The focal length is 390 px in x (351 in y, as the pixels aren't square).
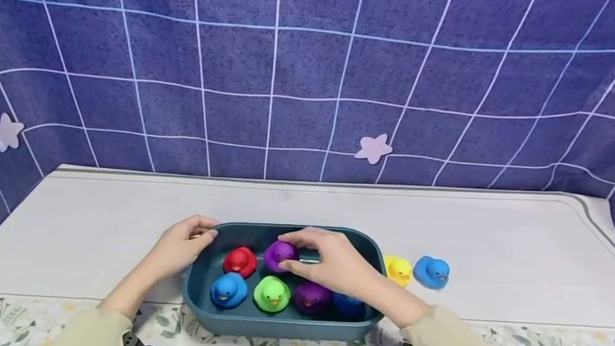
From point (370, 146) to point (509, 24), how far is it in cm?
26.6

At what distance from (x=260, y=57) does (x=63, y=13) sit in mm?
274

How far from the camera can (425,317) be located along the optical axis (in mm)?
382

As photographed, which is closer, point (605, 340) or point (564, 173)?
point (605, 340)

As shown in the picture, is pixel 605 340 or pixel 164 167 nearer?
pixel 605 340

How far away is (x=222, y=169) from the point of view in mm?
721

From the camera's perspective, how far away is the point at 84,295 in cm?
49.7

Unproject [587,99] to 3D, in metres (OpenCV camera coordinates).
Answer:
(0.442, -0.128, 0.656)

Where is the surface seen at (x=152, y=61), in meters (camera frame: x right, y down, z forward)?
(-0.228, -0.181, 0.566)

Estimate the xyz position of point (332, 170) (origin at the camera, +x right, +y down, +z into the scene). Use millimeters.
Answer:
(44, -4, 721)

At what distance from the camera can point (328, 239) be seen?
456mm

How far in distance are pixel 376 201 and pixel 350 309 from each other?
0.839 feet

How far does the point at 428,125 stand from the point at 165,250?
450 mm

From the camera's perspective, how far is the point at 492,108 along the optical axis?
0.615 meters

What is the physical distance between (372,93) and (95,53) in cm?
41.3

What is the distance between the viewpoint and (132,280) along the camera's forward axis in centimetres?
41.9

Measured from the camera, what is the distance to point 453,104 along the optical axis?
23.95 inches

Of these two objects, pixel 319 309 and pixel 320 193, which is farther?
pixel 320 193

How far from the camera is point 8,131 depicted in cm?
59.8

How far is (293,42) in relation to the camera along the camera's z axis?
1.788ft

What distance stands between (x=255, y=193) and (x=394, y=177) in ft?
0.841
